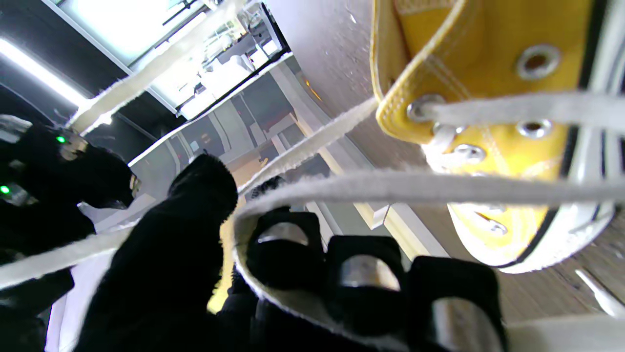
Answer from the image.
Question: Give the depth of the point at (x=294, y=223) relative to the camera. Report lengths in centimeters. Reply in plain English.
Answer: 8.0 centimetres or so.

Question: Measure the straight-line distance from the point at (x=264, y=253) to the point at (x=67, y=236). Report lengths in centimeters. Reply in plain English.
Answer: Around 10.9 centimetres, point to point.

Question: Depth to the point at (x=264, y=253), please. Report lengths in centimeters. Reply in plain English.
Answer: It's 7.2 centimetres away.

Question: what depth is the point at (x=67, y=236) at
Report lengths in centimeters. Reply in plain English.
Answer: Approximately 12.1 centimetres.

Question: how far between the point at (x=521, y=289) and the point at (x=549, y=168)
Report lengths in centimeters. Reply in plain English.
Answer: Looks like 23.9 centimetres.

Question: Which is the more distant of the point at (x=474, y=37) and the point at (x=521, y=289)? Reply in plain English.
Answer: The point at (x=521, y=289) is more distant.

Question: Depth of the point at (x=549, y=168) from the viewer? Report lengths in centimeters. Reply in plain English.
Answer: Estimated at 9.1 centimetres.

Question: Camera-to-point at (x=129, y=183) range? Report lengths in centimeters. Reply in plain English.
Answer: Maybe 13.1 centimetres.

